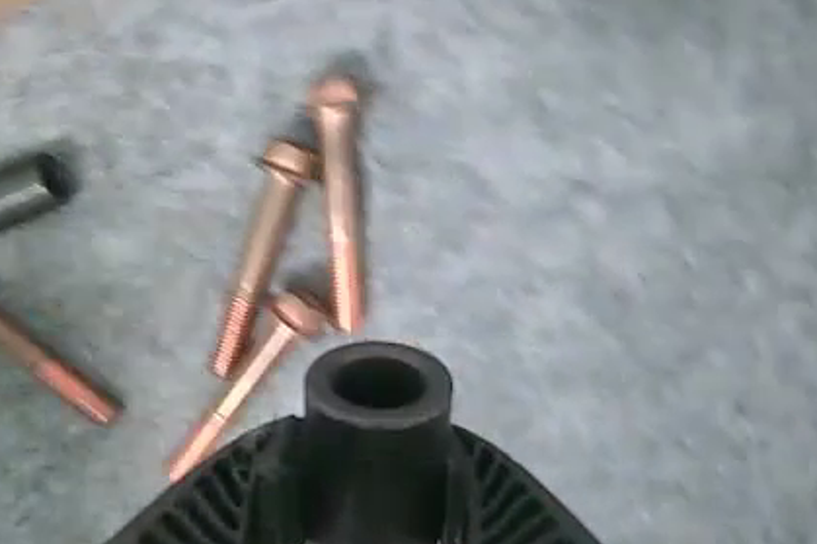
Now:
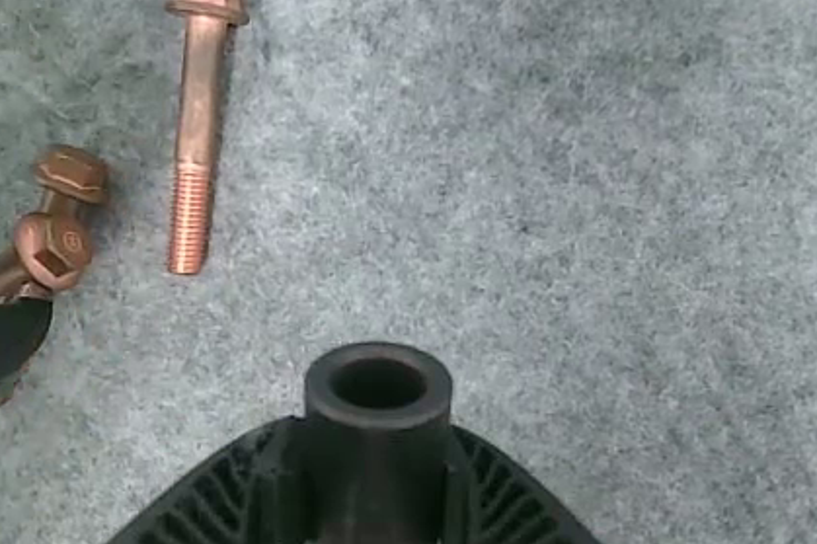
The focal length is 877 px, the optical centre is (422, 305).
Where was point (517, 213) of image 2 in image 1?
[741, 398]
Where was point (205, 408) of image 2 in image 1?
hidden
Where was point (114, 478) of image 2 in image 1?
hidden
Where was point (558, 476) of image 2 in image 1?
out of view
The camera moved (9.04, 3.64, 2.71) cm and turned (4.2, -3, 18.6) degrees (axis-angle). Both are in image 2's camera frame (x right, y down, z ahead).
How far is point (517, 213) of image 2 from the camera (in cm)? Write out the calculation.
Match in image 1: (741, 398)
Lens distortion: small
With the camera's turn undone = (741, 398) rotated by (-4.2, 3, -18.6) degrees = (819, 348)
Parallax in x = 819 - 517 = 302 px
Pixels from centre = 819 - 422 = 397 px
Depth = (focal length * move right - pixels from centre * move ahead) / parallax = (877 * 9.04 - 397 * 2.71) / 302 = (7928.08 - 1075.87) / 302 = 6852.21 / 302 = 22.7 cm
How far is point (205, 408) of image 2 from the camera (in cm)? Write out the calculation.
Match in image 1: hidden, so can't triangulate
Estimated depth ≈ 24.3 cm
